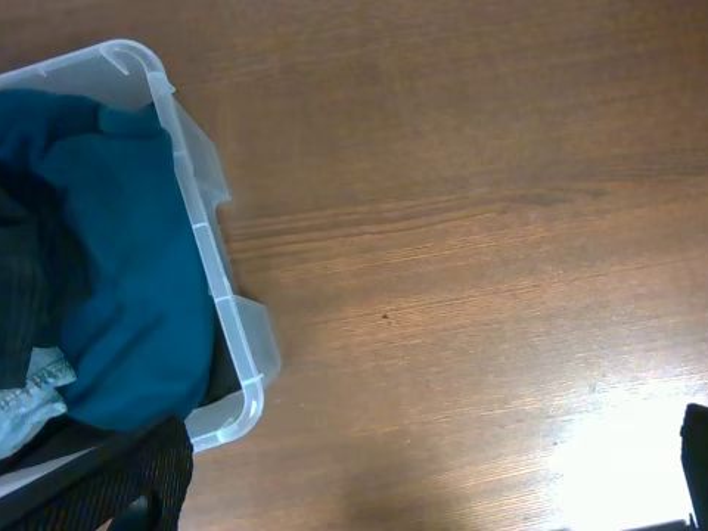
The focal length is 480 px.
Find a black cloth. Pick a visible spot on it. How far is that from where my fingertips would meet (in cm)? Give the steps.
Where the fingertips would meet: pixel (416, 439), depth ≈ 9.5 cm
Black cloth: pixel (19, 280), depth ≈ 30.7 cm
Forward = object depth - fingertip depth = 30.7 - 9.5 = 21.2 cm
Right of the fingertips ≈ -25.8 cm
Down from the fingertips ≈ -2.4 cm
Straight-line distance = √(forward² + right² + down²) = √(21.2² + (-25.8)² + (-2.4)²) = 33.5 cm
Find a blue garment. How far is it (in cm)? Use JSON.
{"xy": [134, 344], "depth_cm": 32.7}
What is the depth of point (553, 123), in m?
0.462
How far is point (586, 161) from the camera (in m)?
0.459
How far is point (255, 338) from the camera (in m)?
0.378
